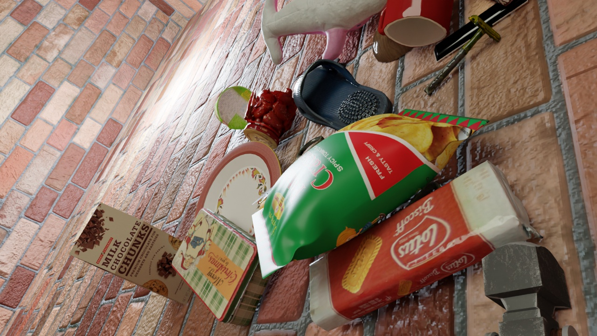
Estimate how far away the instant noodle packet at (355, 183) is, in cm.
48.4
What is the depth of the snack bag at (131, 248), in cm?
74.6
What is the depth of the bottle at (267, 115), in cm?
80.3
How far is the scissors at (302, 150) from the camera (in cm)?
66.9
